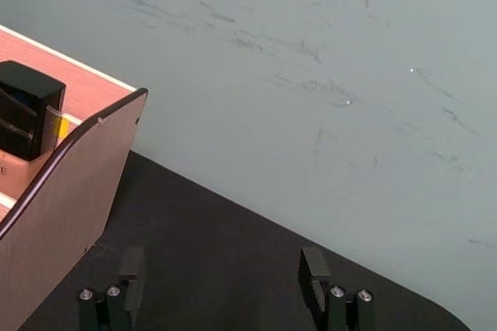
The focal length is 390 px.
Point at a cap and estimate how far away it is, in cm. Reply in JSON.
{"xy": [17, 99], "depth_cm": 19.6}
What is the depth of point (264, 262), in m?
0.37
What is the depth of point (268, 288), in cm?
34.3
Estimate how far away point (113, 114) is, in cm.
22.7
